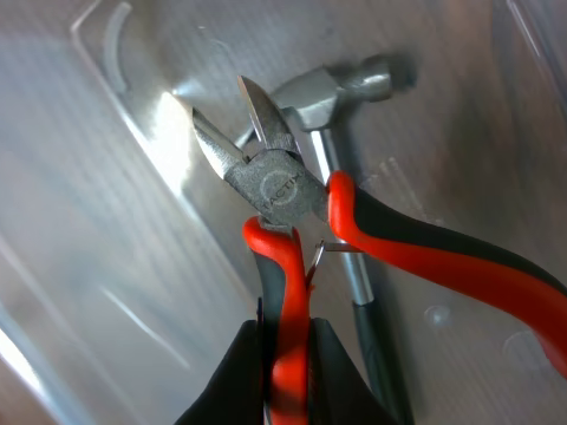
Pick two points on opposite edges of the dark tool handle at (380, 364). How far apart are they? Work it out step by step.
Real size ~ 1.6 cm
Edges: (366, 368), (397, 360)
Apparent size = sqrt((397 - 366)**2 + (368 - 360)**2) = 32 px
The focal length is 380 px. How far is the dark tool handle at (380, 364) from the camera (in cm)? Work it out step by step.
Depth = focal length * real size / apparent size = 380 * 1.6 / 32 = 19.0 cm
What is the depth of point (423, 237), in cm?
8.4
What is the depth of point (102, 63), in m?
0.177
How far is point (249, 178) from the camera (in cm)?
8.4
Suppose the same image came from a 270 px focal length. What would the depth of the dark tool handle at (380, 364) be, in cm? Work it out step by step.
Depth = focal length * real size / apparent size = 270 * 1.6 / 32 = 13.5 cm
